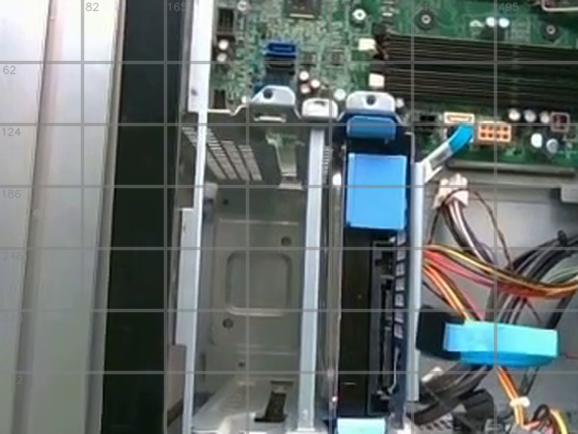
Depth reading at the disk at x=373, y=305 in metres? Roughly 0.236 m.
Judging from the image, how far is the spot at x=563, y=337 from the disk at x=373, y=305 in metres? roughly 0.207 m
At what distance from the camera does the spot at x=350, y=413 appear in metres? I'd say 0.231 m.
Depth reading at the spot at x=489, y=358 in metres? 0.194 m, roughly.
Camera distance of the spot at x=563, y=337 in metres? Maybe 0.384 m.
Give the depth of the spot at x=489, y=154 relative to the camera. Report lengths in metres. Looks like 0.386 m.
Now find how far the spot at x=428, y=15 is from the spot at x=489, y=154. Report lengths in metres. I'd say 0.091 m.
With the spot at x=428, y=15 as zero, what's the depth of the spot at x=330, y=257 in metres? Just about -0.151 m.
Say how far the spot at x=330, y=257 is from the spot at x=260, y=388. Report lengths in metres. approx 0.134 m
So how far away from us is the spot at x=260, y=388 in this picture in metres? The camera is 0.349 m from the spot at x=260, y=388.
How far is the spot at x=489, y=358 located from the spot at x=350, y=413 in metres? 0.060 m
